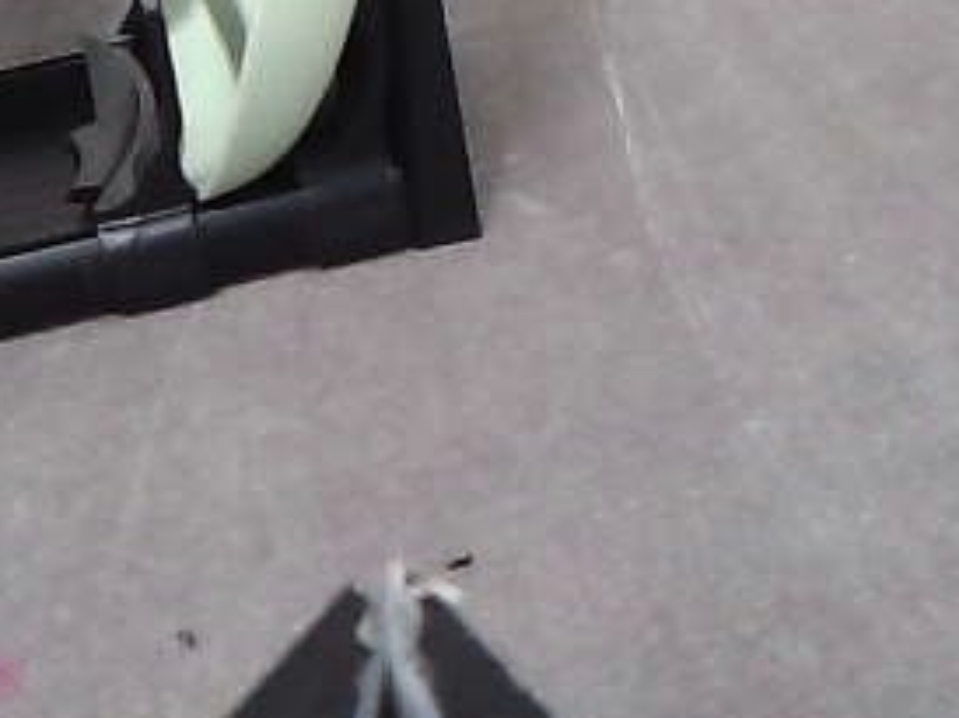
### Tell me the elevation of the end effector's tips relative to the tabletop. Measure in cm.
about 11.3 centimeters

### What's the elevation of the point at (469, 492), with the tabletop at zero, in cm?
about 0.0 centimeters

